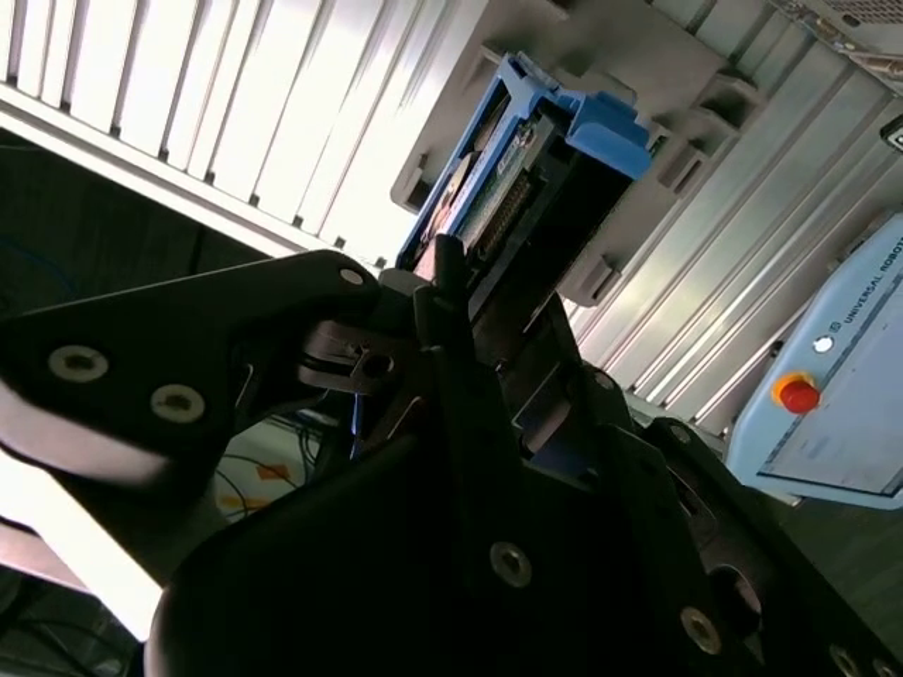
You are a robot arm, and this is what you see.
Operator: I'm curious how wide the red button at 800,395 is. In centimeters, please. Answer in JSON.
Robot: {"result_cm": 3.2}
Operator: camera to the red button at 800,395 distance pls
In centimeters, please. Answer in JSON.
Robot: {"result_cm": 48.5}
